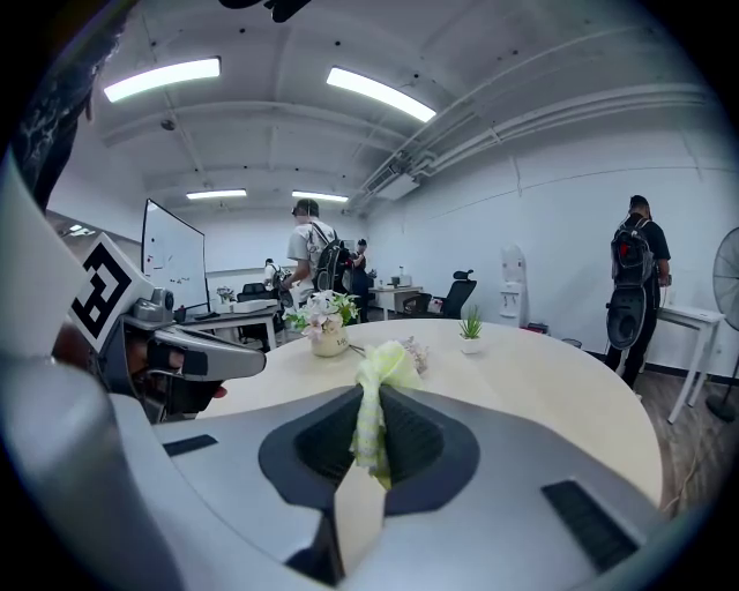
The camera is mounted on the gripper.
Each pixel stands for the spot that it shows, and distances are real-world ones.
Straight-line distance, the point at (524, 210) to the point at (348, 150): 3.33 m.
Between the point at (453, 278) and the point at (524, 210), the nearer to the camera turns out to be the point at (524, 210).
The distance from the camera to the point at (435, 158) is 2.52 m.
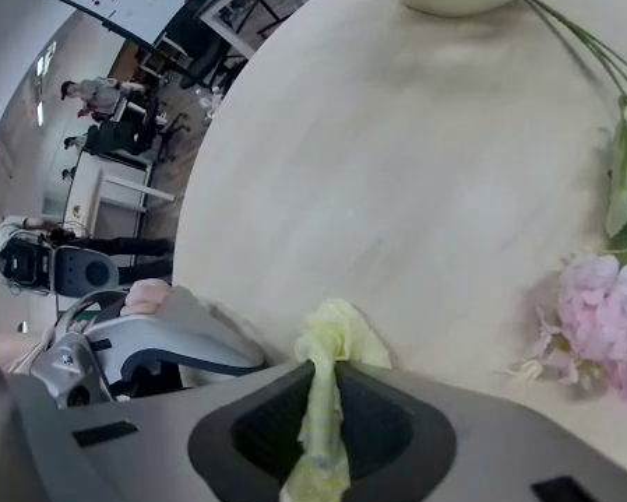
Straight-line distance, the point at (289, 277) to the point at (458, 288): 0.11 m.
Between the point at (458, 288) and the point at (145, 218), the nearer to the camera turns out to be the point at (458, 288).
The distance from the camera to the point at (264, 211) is 0.18 m.
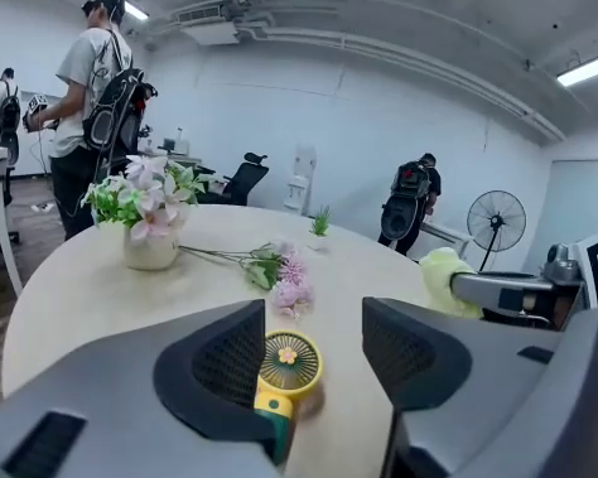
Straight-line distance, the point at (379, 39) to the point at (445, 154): 1.97 m.
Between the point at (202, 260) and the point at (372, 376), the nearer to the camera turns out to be the point at (372, 376).
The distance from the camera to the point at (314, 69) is 2.35 m.
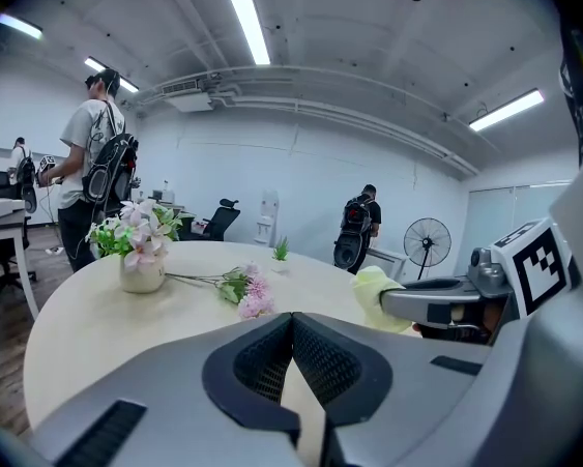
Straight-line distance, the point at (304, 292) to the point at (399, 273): 2.32 m.
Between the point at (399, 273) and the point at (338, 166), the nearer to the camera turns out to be the point at (399, 273).
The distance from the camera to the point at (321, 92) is 2.31 m.
